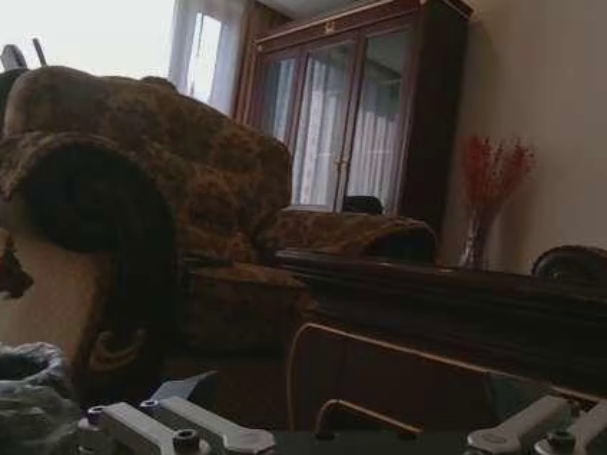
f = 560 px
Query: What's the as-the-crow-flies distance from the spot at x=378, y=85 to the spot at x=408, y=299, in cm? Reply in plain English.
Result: The spot at x=378, y=85 and the spot at x=408, y=299 are 273.3 cm apart.
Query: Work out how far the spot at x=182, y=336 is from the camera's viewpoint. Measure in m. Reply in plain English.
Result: Measured from the camera, the spot at x=182, y=336 is 1.169 m away.
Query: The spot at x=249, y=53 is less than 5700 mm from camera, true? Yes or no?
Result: Yes.
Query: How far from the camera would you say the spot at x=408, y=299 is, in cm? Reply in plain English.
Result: In this image, the depth of the spot at x=408, y=299 is roughly 66.0 cm.
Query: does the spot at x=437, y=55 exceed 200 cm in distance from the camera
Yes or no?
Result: Yes.
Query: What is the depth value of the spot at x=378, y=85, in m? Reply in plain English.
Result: In this image, the depth of the spot at x=378, y=85 is roughly 3.224 m.
